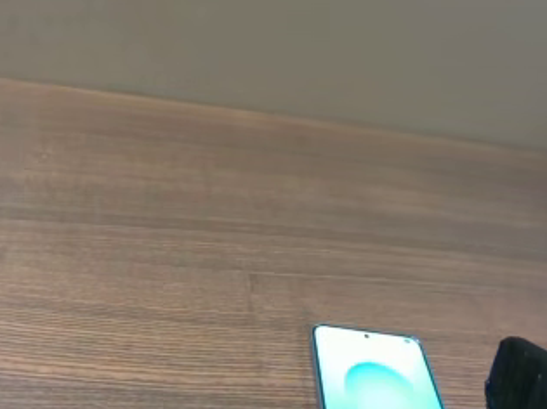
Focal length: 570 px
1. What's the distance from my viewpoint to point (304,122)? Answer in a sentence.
In this image, the depth of point (304,122) is roughly 63.5 centimeters.
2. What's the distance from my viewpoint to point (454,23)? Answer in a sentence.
In this image, the depth of point (454,23) is roughly 61.5 centimeters.
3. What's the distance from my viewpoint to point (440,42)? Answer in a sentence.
In this image, the depth of point (440,42) is roughly 62.6 centimeters.
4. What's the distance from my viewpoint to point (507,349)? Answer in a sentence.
In this image, the depth of point (507,349) is roughly 9.6 centimeters.
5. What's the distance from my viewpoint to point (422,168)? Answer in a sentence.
In this image, the depth of point (422,168) is roughly 60.2 centimeters.
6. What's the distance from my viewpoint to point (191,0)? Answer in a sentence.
In this image, the depth of point (191,0) is roughly 55.6 centimeters.
